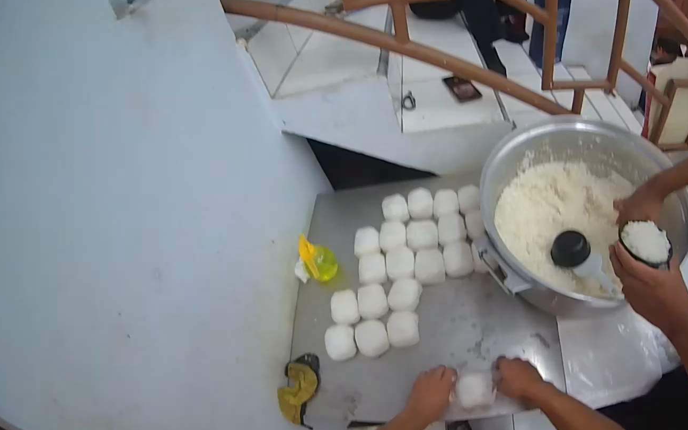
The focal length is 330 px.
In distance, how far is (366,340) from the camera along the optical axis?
0.719m

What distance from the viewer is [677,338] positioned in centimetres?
23.6

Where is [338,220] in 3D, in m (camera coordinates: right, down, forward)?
(-0.018, 0.017, 0.986)

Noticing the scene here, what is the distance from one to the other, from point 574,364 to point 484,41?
1288 millimetres

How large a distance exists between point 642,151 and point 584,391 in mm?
585

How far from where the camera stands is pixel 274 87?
831 millimetres

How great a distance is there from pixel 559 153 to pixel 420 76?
1.835 feet

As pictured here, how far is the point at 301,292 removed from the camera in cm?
92.2

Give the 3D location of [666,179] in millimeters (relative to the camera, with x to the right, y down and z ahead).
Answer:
(605, -67, 390)

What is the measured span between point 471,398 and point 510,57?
1392mm

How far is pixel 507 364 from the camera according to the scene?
0.535 meters

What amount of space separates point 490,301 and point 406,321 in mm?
211

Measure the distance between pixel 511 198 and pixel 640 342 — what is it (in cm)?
48.6

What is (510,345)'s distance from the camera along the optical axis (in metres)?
0.627

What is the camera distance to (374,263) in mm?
851

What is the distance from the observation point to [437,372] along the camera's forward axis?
59.0cm

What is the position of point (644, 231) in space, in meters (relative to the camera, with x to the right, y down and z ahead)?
(0.421, 0.028, 0.315)

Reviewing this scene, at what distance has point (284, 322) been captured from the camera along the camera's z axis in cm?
82.4
